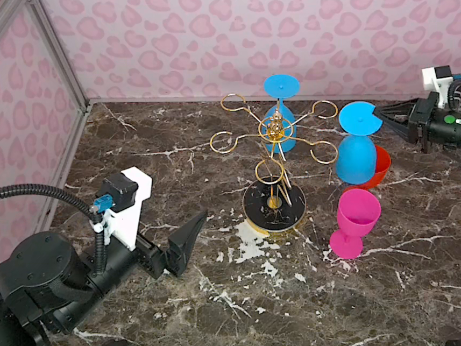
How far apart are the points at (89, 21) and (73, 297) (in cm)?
83.8
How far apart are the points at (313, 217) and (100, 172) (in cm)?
56.8
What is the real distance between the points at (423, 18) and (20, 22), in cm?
101.6
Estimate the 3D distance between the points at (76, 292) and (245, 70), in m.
0.86
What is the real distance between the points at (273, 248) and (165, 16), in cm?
64.5
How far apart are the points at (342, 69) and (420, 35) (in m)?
0.23
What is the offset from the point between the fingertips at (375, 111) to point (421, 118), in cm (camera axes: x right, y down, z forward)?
4.4, 1.6, -9.2
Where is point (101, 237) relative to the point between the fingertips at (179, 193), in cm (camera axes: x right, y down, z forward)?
-5.6, 2.5, -13.7
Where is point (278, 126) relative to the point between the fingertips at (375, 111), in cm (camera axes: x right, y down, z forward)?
-17.0, 2.6, 3.9
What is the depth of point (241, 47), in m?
1.13
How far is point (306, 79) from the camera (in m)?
1.22
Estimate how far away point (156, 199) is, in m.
1.01
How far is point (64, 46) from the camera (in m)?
1.11
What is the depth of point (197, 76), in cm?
120.4
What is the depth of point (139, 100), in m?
1.25
